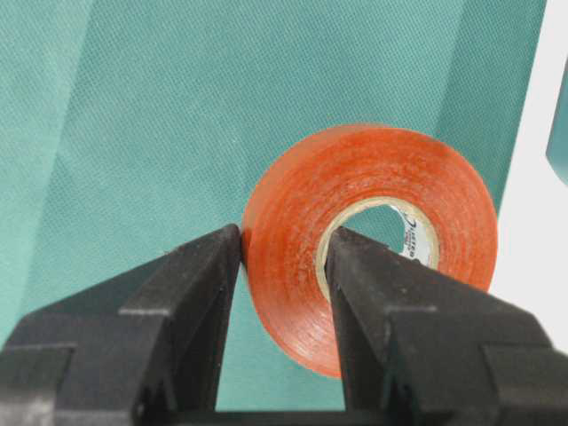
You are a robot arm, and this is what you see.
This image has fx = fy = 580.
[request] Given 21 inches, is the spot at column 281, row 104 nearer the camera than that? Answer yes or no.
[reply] Yes.
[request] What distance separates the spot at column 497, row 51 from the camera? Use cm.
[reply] 24.2 centimetres.
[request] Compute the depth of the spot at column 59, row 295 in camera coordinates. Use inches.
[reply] 8.2 inches.
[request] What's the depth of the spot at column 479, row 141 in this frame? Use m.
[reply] 0.243 metres.
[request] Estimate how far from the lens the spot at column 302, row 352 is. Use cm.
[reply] 16.1 centimetres.
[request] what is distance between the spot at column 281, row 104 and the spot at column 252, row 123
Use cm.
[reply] 1.4 centimetres.
